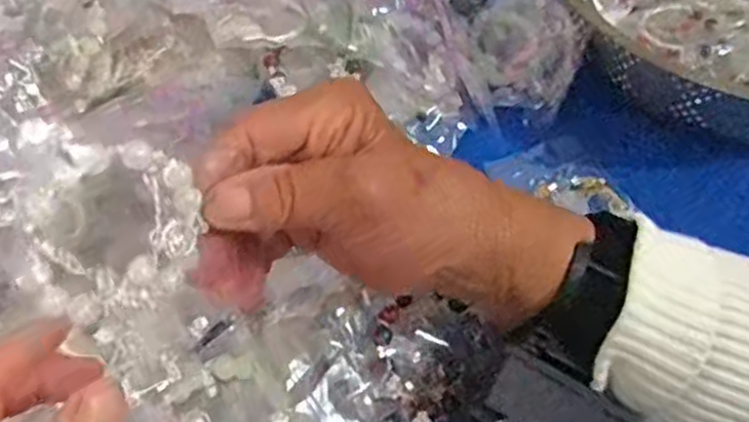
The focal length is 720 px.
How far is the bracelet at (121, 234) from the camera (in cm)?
23.3
